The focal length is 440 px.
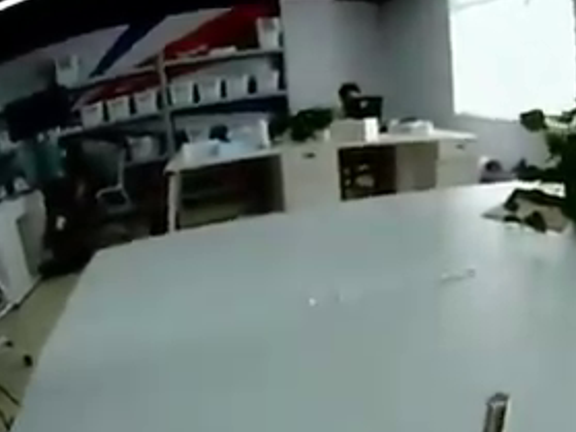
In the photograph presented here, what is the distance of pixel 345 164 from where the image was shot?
389.5 cm

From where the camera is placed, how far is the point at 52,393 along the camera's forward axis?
493 millimetres

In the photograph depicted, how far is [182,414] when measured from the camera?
428mm

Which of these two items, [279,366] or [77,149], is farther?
[77,149]

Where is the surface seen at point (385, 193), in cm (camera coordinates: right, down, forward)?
(89.5, -22.7, 402.4)

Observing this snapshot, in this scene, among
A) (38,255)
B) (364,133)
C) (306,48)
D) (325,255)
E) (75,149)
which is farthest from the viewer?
(306,48)

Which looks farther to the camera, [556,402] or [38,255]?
[38,255]

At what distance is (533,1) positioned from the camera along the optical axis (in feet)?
9.27

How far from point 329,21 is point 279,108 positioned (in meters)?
1.36

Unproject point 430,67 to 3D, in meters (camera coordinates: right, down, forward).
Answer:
(1.517, -1.719, 4.521)

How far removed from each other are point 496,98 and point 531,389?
3734 millimetres

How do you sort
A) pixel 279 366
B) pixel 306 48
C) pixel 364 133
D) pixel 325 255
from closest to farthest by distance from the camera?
pixel 279 366 → pixel 325 255 → pixel 364 133 → pixel 306 48

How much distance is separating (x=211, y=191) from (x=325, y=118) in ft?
5.83

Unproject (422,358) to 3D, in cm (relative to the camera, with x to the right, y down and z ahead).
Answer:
(15.7, 16.3, 47.4)

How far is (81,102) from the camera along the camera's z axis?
16.079 feet

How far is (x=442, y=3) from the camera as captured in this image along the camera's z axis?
407.0 centimetres

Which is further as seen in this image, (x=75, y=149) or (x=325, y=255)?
(x=75, y=149)

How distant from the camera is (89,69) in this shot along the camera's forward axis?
486.8cm

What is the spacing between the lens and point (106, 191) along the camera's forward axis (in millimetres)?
4073

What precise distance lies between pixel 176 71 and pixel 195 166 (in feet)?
8.23

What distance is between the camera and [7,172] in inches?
173.13

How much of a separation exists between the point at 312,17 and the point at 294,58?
0.64 m

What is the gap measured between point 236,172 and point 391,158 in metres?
1.72
